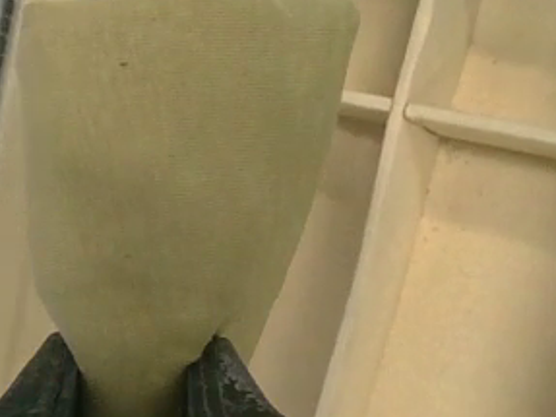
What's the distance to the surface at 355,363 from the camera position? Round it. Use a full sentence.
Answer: Relative to the camera, the surface at 355,363 sits at a depth of 9 inches.
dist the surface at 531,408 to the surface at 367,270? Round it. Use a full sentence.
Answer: The Euclidean distance from the surface at 531,408 to the surface at 367,270 measures 2 inches.
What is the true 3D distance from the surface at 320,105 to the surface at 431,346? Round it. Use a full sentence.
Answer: distance from the surface at 320,105 to the surface at 431,346 is roughly 5 inches
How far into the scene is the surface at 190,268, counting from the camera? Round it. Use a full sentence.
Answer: The surface at 190,268 is at a depth of 5 inches.
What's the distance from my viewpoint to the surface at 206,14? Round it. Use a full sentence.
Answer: From the viewpoint of this photo, the surface at 206,14 is 5 inches away.
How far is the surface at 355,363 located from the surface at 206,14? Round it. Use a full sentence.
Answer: Between the surface at 355,363 and the surface at 206,14, the distance is 5 inches.
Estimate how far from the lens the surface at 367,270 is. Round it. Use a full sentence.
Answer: The distance from the camera to the surface at 367,270 is 8 inches.
